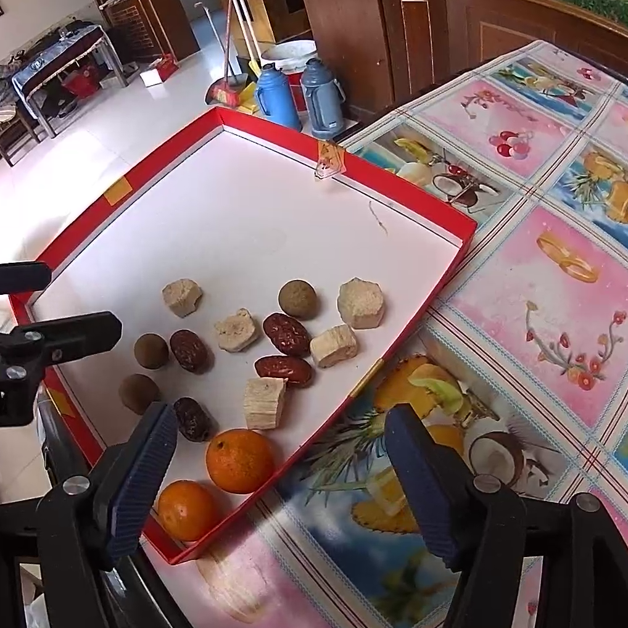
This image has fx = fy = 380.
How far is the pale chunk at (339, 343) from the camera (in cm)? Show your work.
Actual size ≈ 2.5 cm
Edges: (312, 354), (355, 337)
Apparent size = √((355 − 312)² + (354 − 337)²) = 46 px
Depth = focal length × actual size / apparent size = 380 × 2.5 / 46 = 20.7 cm
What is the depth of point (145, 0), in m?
2.371
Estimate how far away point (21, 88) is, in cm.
219.8
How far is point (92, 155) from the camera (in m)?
2.242
